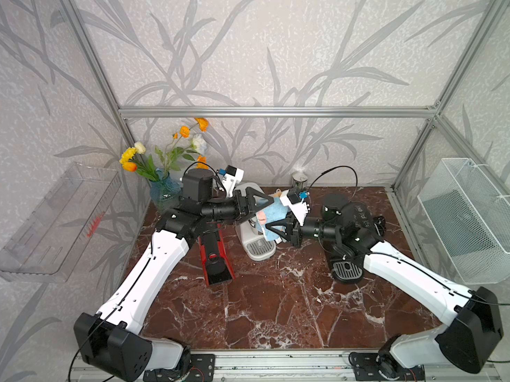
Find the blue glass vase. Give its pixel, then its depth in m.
(161, 190), 1.051 m
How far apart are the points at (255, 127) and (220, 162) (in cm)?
24.5
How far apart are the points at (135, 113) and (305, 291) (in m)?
0.91
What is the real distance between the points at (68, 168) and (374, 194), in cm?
118.4
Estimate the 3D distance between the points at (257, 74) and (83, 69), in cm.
55.1
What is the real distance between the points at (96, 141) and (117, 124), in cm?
13.6
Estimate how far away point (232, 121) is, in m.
1.02
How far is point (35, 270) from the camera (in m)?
0.65
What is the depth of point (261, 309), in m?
0.87
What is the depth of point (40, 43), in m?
0.65
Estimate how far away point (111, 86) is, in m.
0.89
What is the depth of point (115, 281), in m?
0.97
